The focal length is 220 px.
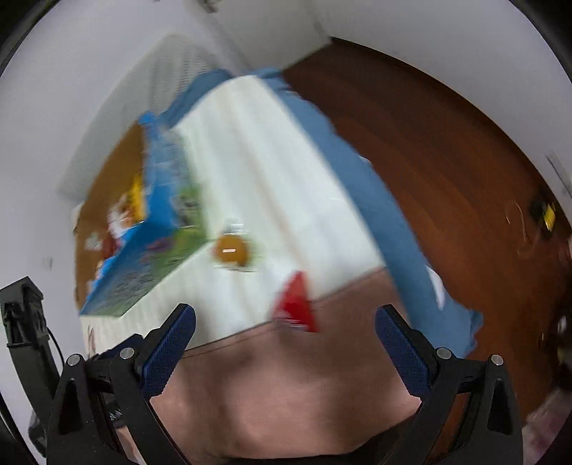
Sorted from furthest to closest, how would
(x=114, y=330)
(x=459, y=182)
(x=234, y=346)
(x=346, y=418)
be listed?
(x=459, y=182) → (x=114, y=330) → (x=234, y=346) → (x=346, y=418)

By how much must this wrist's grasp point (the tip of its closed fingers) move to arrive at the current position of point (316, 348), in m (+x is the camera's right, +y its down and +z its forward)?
(0.033, 0.086, 0.104)

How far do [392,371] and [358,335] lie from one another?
0.203 feet

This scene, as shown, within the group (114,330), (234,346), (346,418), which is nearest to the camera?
(346,418)

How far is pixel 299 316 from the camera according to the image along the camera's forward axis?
0.759 feet

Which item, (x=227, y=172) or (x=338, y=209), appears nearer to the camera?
(x=338, y=209)

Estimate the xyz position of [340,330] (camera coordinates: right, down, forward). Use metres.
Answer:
(0.060, 0.098, 0.226)

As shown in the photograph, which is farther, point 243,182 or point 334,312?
point 243,182

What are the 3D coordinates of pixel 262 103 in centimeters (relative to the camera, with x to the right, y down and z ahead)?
(-4.0, -23.3, 31.8)

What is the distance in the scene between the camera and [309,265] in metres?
0.247

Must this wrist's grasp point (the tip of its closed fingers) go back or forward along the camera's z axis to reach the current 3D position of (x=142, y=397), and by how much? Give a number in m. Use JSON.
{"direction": "back", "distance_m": 0.087}

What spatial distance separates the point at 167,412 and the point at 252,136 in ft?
1.807

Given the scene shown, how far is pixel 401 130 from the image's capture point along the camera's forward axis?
0.961m

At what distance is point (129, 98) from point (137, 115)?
144mm

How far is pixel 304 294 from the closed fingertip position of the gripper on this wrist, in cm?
11.6

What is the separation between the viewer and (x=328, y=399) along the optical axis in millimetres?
214

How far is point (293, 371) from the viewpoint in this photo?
0.777 ft

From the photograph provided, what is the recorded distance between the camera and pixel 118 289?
0.912 ft

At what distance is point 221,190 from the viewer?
12.28 inches

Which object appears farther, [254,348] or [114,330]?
[114,330]

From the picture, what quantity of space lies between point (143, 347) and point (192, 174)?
340 mm

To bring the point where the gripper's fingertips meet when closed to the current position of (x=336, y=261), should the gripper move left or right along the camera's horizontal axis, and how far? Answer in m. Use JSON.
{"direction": "right", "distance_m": 0.054}

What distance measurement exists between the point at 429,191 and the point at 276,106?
886mm

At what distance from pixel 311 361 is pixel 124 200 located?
499 mm

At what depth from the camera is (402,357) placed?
7.6 cm

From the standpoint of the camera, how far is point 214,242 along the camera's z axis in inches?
11.87

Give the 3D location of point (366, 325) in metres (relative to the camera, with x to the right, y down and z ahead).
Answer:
(0.087, 0.090, 0.215)
